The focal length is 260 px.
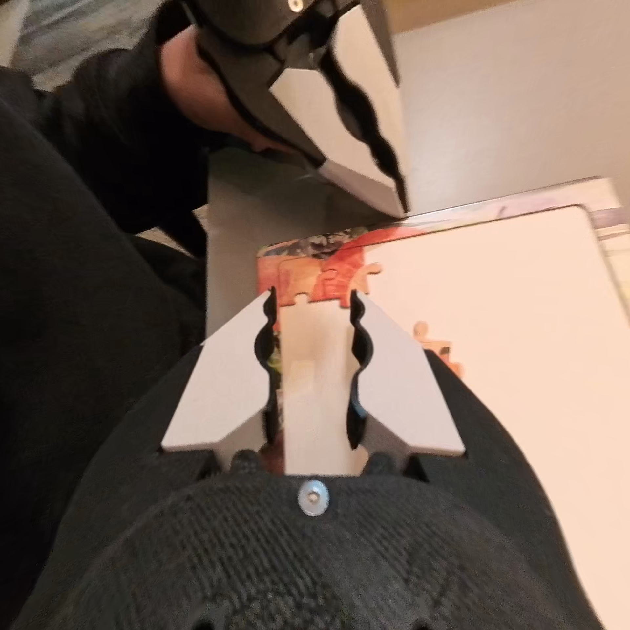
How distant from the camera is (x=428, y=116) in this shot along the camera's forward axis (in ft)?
0.632

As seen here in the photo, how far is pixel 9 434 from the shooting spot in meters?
0.126

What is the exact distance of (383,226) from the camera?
0.594 feet

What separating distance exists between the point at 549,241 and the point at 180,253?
0.920 feet

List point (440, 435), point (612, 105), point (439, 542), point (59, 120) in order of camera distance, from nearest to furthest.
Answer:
point (439, 542)
point (440, 435)
point (612, 105)
point (59, 120)

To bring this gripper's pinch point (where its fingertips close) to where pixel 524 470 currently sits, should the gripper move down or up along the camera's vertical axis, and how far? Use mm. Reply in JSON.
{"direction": "down", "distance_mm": 49}

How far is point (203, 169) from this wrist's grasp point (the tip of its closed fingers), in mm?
191

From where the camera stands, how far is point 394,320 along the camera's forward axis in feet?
0.539

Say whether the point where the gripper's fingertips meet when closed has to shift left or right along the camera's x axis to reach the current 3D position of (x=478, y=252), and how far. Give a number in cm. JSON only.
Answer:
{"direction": "right", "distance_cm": 9.9}

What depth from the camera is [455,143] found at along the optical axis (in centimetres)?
18.2

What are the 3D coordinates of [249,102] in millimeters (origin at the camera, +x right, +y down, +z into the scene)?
(-30, -99, 124)

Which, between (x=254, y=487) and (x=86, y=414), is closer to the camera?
(x=254, y=487)

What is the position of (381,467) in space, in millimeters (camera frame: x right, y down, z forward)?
(15, 33, 58)

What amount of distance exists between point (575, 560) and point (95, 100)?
0.401 meters

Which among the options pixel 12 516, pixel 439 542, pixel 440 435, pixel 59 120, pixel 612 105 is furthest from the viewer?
pixel 59 120

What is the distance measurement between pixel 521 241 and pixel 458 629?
18.0 cm

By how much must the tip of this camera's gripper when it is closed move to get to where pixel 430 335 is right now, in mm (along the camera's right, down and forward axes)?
(69, 27, 4)

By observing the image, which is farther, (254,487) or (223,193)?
(223,193)

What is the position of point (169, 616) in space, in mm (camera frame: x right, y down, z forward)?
(-21, 43, 37)

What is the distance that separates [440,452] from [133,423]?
0.249ft

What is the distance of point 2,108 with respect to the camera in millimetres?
157

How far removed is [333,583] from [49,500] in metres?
0.173

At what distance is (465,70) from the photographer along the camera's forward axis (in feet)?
0.635

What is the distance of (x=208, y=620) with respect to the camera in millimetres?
37

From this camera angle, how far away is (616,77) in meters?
0.164

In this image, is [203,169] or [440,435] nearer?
[440,435]

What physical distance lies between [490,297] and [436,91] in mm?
162
